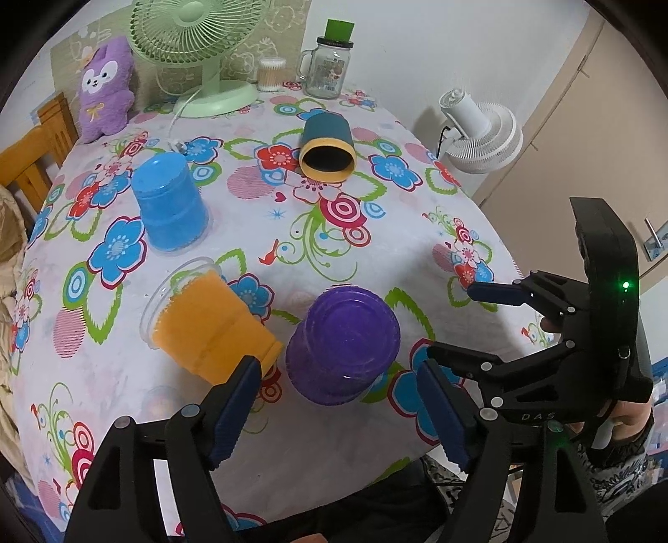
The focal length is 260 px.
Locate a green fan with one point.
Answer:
(200, 55)

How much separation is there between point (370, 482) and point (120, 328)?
9.84 inches

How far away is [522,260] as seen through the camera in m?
1.02

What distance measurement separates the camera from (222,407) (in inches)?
3.01

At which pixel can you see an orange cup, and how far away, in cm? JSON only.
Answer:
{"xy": [205, 326], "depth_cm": 13.2}

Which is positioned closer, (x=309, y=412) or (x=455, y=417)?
(x=455, y=417)

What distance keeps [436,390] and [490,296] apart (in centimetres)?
14.8

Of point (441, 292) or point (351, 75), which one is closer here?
point (441, 292)

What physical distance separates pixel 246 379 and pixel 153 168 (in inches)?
7.43

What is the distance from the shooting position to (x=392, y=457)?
0.17 m

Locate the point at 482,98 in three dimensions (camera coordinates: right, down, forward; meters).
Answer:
(0.540, -0.714, 0.630)

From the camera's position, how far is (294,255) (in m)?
0.24

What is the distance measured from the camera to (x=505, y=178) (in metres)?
0.97

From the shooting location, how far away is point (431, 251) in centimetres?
27.9

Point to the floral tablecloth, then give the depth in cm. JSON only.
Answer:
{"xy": [397, 247], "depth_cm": 27.0}

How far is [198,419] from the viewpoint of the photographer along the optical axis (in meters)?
0.07

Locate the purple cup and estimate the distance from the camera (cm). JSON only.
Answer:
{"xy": [345, 343], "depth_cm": 12.9}

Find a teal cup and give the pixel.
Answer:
[328,145]

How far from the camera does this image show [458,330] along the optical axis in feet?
0.79

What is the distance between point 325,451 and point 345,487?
0.04 m

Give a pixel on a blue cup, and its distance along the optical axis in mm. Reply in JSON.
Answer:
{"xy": [169, 205], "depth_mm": 167}

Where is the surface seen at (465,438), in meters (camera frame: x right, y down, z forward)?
(0.041, 0.047, 0.065)

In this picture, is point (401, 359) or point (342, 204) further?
point (342, 204)
